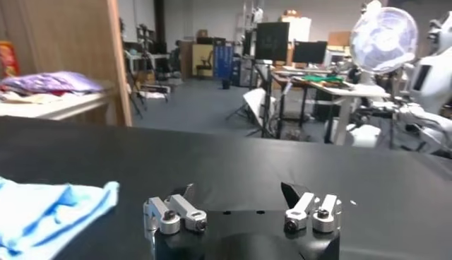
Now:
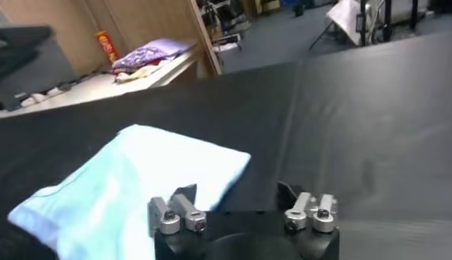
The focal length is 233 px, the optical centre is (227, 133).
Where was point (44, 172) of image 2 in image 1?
out of view
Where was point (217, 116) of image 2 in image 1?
[94, 166]
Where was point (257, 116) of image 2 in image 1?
[130, 174]
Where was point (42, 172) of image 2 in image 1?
out of view
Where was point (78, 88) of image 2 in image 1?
out of view
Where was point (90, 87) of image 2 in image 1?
out of view
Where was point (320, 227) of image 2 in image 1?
on the gripper
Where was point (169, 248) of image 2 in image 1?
on the gripper
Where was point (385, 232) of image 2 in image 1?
out of view
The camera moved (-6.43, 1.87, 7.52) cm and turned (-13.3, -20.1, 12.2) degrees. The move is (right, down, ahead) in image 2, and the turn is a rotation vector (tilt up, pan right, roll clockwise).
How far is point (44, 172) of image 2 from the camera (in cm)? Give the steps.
In image 1: out of view, so can't triangulate
Depth ≈ 47.7 cm
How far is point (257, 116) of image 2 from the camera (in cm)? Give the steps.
In image 1: (130, 174)
Lens distortion: small
With the camera's turn undone = (130, 174) rotated by (13.3, 20.1, -12.2) degrees = (222, 128)
Parallax in x = 222 - 257 = -35 px
Pixels from centre = 222 - 227 = -5 px
Depth = (focal length · move right - pixels from centre · move ahead) / parallax = (233 · (-6.43) - (-5) · 7.52) / (-35) = (-1498.19 - (-37.6)) / (-35) = -1460.59 / (-35) = 41.7 cm
